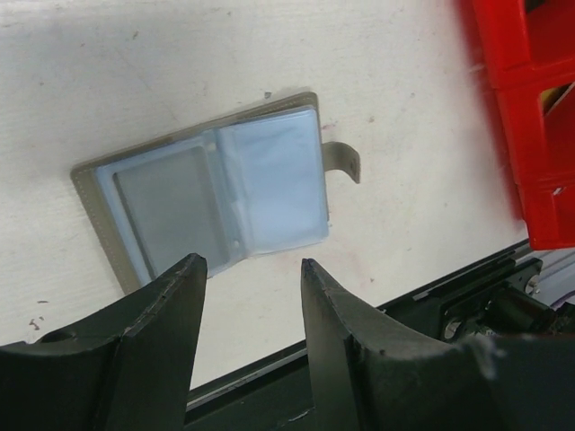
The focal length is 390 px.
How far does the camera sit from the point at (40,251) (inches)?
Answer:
8.3 inches, roughly.
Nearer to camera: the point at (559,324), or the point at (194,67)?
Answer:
The point at (194,67) is closest.
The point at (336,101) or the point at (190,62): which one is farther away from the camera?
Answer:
It's the point at (336,101).
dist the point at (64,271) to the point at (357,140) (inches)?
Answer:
Best guess: 8.8 inches.
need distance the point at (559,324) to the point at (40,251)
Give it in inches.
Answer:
Estimated: 19.8 inches.
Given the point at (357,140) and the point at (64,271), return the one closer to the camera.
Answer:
The point at (64,271) is in front.
